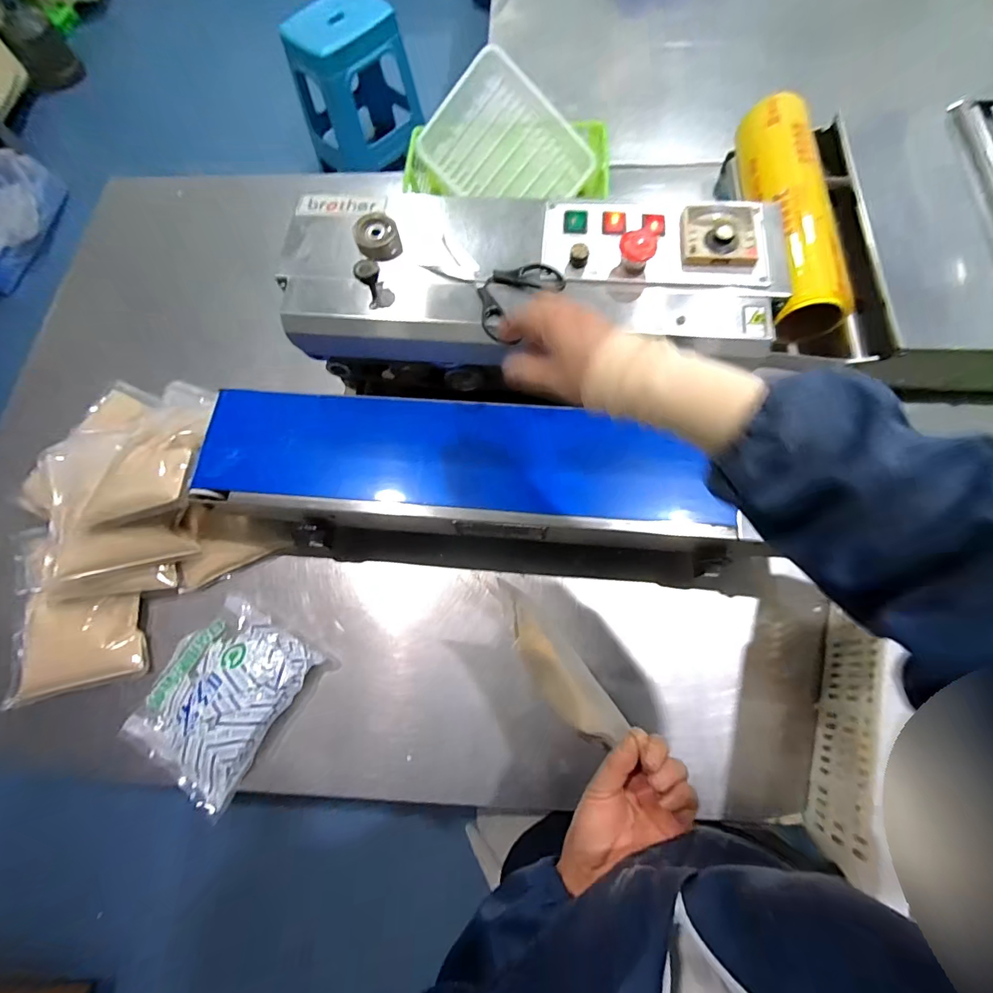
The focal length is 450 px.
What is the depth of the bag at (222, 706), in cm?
57.7
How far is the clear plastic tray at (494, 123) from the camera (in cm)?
78.6
